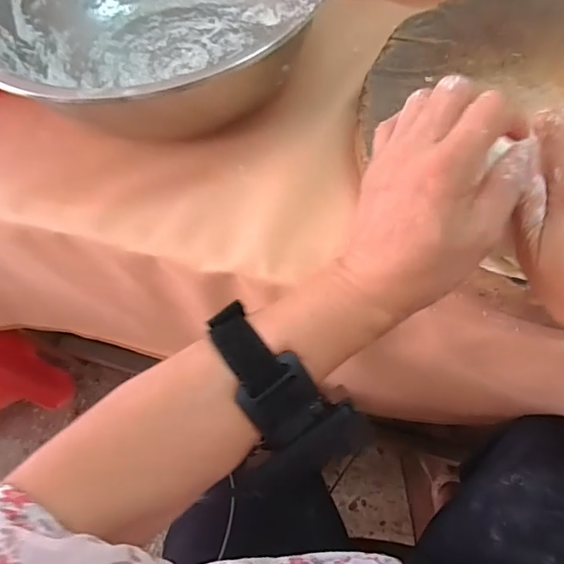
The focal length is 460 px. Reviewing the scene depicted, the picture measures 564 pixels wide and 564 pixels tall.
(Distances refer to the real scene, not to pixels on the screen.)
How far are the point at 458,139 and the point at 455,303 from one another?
167mm

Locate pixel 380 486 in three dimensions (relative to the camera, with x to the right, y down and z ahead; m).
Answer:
(0.213, 0.438, 0.934)

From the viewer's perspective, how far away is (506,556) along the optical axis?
401 mm

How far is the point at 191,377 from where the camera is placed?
0.723 ft

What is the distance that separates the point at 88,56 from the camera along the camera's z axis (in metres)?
0.551

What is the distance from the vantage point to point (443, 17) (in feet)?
1.478

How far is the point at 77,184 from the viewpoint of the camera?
47.7 centimetres

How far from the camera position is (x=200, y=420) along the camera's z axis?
0.210 m

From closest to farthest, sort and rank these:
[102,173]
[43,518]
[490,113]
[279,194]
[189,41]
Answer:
[43,518]
[490,113]
[279,194]
[102,173]
[189,41]

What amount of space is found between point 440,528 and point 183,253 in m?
0.385

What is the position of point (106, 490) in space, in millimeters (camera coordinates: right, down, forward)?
(-72, 88, 192)

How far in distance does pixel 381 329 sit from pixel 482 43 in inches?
13.38

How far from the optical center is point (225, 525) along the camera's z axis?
1.356 feet

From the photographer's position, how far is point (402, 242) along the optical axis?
221 millimetres

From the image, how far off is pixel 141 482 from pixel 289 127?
35.1 cm

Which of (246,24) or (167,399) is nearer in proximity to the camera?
(167,399)

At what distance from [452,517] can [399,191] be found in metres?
0.400

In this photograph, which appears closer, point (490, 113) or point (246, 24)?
point (490, 113)

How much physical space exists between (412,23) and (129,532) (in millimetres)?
477

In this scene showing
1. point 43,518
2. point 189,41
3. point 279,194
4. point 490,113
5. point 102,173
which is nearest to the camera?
point 43,518

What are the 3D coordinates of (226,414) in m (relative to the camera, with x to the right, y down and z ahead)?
(-0.025, 0.063, 0.213)

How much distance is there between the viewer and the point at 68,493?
0.622ft

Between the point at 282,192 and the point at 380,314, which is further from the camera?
the point at 282,192
